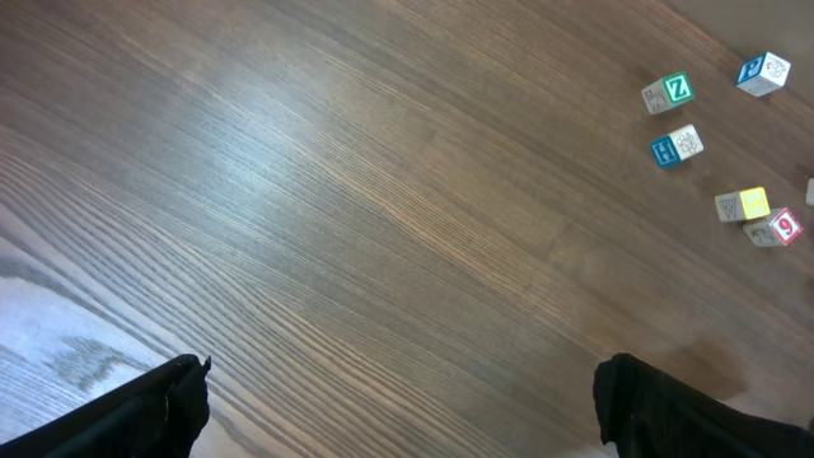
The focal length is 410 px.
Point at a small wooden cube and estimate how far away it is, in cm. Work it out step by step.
Location: (776, 229)
Endpoints: (766, 216), (782, 245)
Size in the image = sqrt((782 - 766)^2 + (245 - 216)^2) = 33 px
True size ≈ 3.4 cm
Depth = focal length * true size / size in the image = 410 * 3.4 / 33 = 42.2 cm
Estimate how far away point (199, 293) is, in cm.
37.2
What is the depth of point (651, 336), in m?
0.426
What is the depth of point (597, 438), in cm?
40.7
